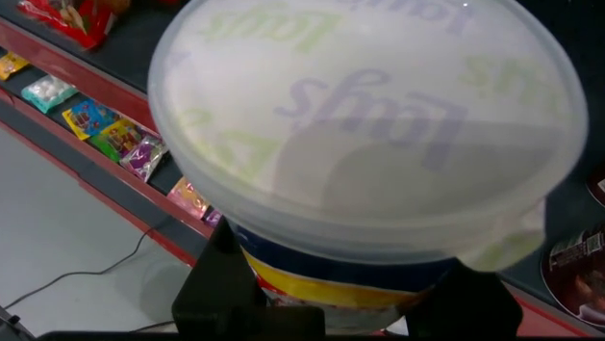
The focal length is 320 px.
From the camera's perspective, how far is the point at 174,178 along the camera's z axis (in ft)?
2.609

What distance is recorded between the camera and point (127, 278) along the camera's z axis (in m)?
1.154

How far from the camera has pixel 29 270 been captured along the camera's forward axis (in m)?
1.176

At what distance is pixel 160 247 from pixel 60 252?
386mm

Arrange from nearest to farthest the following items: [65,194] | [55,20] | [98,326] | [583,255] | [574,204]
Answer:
[583,255] < [574,204] < [55,20] < [98,326] < [65,194]

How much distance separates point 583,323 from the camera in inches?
9.38

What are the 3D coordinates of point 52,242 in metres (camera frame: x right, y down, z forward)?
(-0.961, 0.276, 1.216)

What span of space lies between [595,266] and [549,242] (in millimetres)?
54

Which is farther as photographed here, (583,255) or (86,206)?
(86,206)

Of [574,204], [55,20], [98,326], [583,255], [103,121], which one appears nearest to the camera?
[583,255]

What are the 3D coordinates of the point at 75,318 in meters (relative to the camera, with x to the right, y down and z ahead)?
(-0.792, 0.515, 1.104)

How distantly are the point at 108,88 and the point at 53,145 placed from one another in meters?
1.228

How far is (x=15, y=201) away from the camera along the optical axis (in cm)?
129.1

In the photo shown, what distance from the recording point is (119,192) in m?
1.218

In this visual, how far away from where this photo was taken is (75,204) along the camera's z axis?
1274mm

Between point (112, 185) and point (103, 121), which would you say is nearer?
point (103, 121)

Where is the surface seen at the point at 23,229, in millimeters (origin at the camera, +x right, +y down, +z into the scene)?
(-1092, 231, 1241)

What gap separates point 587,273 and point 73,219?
4.962ft

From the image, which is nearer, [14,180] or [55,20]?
[55,20]

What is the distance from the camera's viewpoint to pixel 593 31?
34.8 cm

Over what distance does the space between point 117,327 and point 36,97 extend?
2.563 ft

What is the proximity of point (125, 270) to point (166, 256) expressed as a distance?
15.7 cm

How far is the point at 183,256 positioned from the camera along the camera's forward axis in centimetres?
111.7
